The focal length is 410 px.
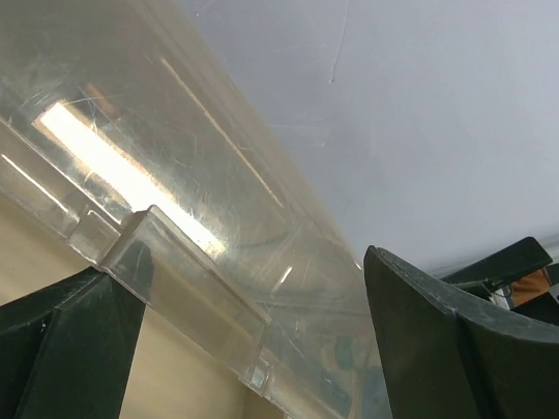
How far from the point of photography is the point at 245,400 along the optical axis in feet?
1.362

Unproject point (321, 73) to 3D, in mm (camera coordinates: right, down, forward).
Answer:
(52, -171, 511)

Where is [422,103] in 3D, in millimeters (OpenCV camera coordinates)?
(187, -138, 534)

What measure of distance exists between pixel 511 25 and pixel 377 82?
157mm

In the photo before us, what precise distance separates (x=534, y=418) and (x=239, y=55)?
0.497 m

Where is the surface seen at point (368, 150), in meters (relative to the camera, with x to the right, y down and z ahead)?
(0.126, -0.085, 0.586)

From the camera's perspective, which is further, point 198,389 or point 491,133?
point 491,133

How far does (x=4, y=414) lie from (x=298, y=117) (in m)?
0.520

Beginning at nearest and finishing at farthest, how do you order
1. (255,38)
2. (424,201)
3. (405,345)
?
(405,345) → (255,38) → (424,201)

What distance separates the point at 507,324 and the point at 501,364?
15mm

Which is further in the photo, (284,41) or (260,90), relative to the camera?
(260,90)

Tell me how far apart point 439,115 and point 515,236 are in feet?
0.947

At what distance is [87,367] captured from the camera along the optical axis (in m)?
0.094

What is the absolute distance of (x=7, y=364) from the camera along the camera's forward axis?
0.209 ft

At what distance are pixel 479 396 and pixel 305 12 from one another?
46.7cm

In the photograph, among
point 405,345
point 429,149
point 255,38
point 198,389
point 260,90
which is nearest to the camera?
point 405,345

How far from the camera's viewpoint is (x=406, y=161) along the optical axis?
1.960 feet

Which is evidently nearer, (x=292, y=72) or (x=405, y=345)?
(x=405, y=345)

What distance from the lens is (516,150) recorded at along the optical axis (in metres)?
0.577

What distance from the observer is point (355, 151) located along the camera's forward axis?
1.929 ft

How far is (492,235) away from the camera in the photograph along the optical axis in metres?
0.691

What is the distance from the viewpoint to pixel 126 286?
11.8 centimetres

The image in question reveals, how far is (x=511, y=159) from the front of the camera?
58.8 cm
